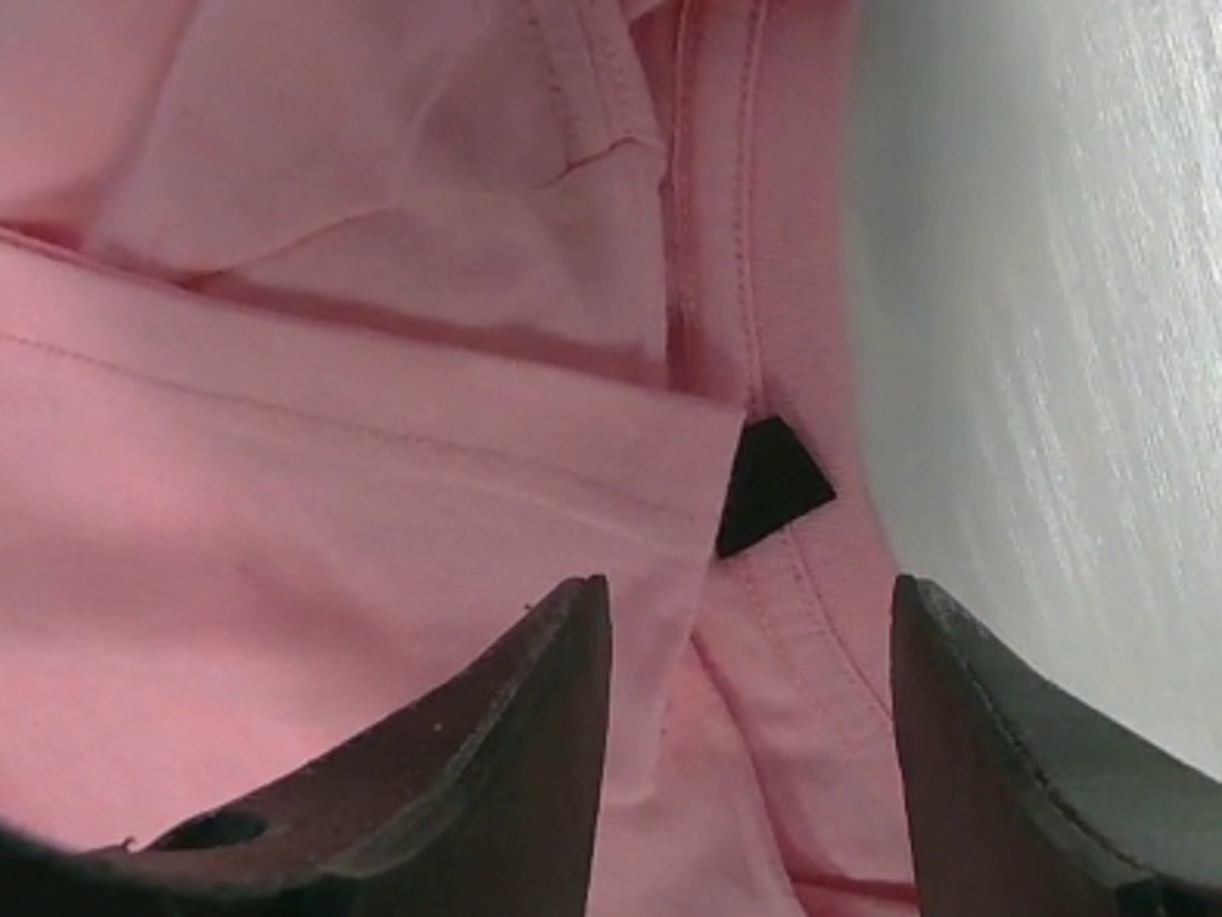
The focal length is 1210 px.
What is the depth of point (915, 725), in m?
0.123
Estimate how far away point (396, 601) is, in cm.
20.3
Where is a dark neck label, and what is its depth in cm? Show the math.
Position in the image: (766, 477)
Endpoints: (736, 454), (780, 529)
Size in pixels = sqrt((780 - 736)**2 + (529 - 454)**2) = 87 px
Real size ~ 1.3 cm
Distance = focal length * real size / size in pixels = 1210 * 1.3 / 87 = 18.1 cm
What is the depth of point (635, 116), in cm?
16.1
